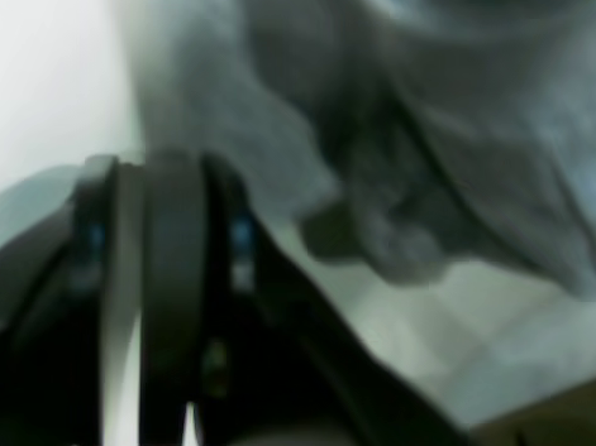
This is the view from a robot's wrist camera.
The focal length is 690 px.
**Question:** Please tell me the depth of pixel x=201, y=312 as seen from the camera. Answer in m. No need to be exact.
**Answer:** 0.09

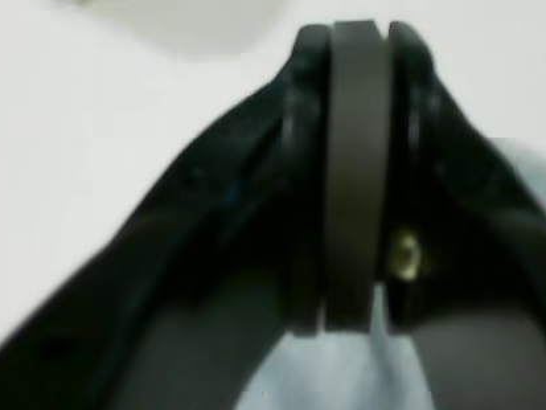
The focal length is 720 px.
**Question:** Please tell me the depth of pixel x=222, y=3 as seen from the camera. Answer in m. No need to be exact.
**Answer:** 0.35

